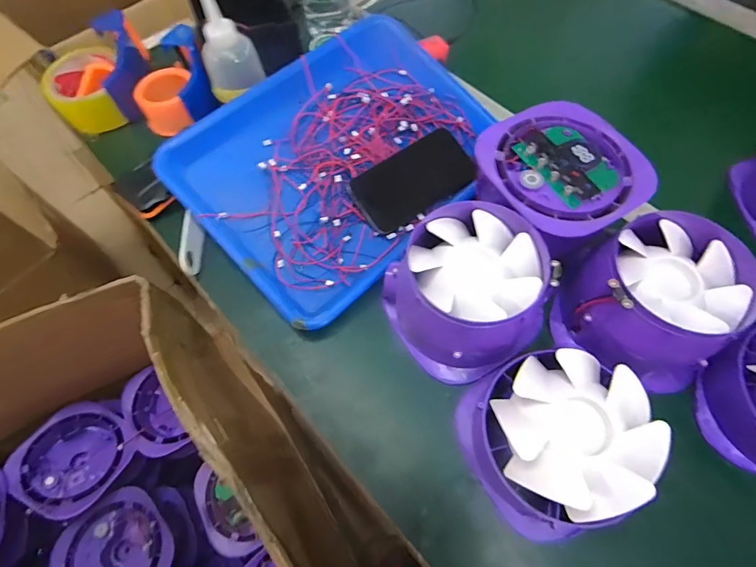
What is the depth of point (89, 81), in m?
0.505
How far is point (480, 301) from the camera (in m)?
0.326
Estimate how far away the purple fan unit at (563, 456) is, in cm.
32.3
